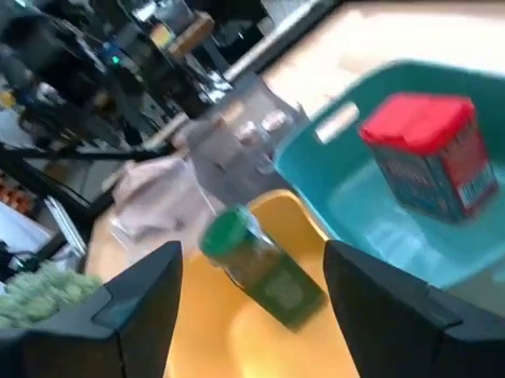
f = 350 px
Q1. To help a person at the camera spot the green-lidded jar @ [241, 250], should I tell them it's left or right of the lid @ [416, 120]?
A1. Left

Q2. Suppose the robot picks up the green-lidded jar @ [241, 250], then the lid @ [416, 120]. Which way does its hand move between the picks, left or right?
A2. Right

